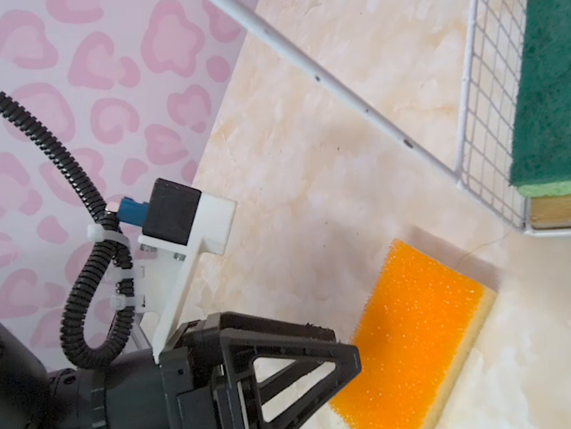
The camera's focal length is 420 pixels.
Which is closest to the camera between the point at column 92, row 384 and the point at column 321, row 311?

the point at column 92, row 384

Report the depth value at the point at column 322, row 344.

23 centimeters

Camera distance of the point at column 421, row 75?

31 centimeters

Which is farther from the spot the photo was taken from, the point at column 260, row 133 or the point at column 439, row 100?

the point at column 260, row 133

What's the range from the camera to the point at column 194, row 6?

62 centimeters

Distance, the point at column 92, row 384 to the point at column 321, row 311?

17 centimeters

